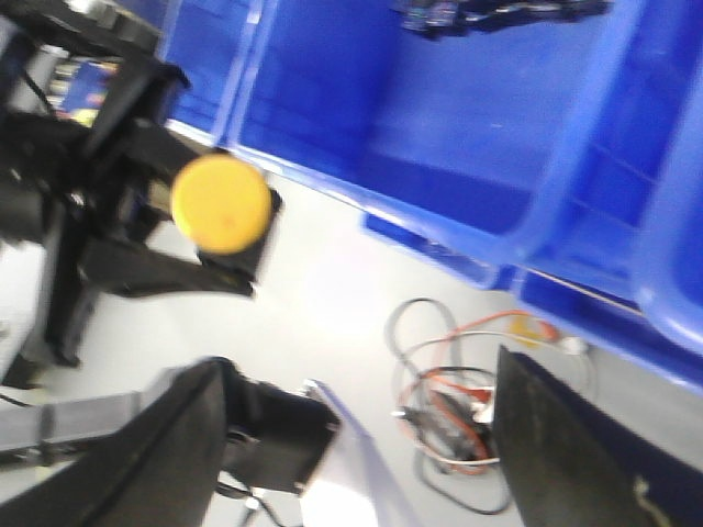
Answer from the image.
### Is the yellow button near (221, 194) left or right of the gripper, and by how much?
0.053 meters left, approximately.

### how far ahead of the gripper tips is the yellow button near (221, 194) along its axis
That'd be 0.106 meters.

